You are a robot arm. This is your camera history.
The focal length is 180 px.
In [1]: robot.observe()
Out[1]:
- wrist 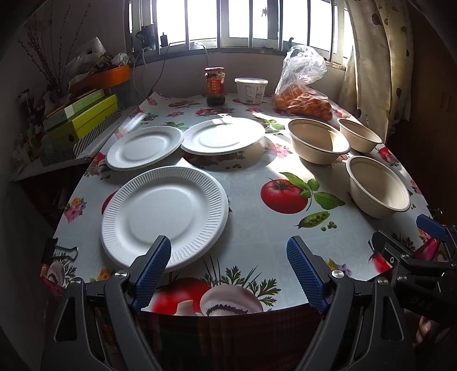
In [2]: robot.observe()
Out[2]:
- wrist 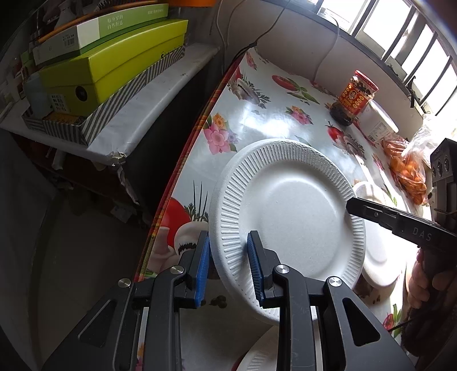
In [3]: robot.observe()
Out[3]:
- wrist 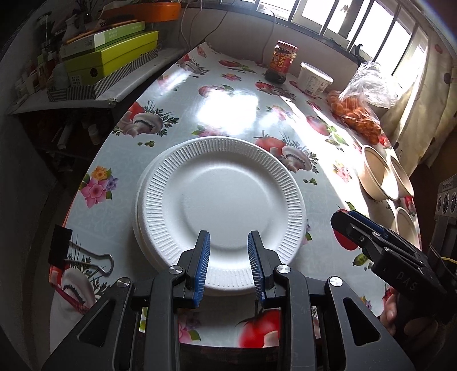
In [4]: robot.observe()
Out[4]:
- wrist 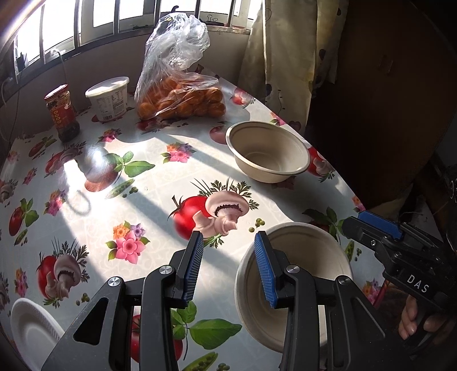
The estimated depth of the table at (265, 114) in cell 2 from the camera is twenty-five centimetres.
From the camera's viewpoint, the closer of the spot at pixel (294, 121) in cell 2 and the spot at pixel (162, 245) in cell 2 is the spot at pixel (162, 245) in cell 2.
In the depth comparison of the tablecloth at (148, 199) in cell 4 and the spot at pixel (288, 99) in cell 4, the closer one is the tablecloth at (148, 199) in cell 4.
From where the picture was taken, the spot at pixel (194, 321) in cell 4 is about fourteen centimetres away.
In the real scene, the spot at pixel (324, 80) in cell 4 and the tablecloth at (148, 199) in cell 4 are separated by ninety-nine centimetres, point to point.
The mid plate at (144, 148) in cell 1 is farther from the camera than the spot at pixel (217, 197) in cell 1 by twelve centimetres.
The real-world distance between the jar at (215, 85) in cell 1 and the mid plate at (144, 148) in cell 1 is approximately thirty-three centimetres.
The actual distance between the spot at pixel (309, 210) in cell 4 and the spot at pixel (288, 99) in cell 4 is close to thirty-nine centimetres.
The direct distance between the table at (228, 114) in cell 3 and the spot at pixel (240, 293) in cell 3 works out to twenty-seven centimetres.
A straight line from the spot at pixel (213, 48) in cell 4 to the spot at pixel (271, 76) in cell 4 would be twenty-seven centimetres long.
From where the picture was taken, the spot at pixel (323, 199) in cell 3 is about twenty-three centimetres away.
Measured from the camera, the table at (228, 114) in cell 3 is twenty-nine centimetres away.
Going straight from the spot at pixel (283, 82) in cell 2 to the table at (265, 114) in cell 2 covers eighteen centimetres.
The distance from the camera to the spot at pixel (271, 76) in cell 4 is forty-four centimetres.
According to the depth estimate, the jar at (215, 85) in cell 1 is fifty centimetres from the camera.
